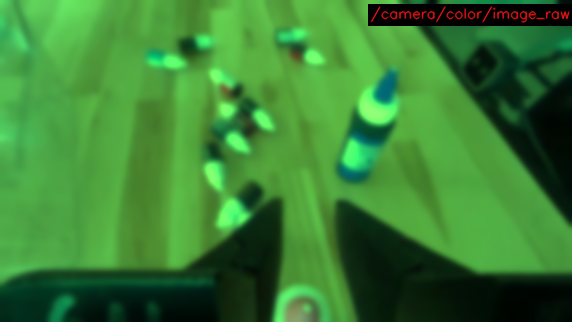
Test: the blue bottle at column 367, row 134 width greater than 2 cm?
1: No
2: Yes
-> 2
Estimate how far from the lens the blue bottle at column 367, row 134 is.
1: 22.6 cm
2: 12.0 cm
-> 1
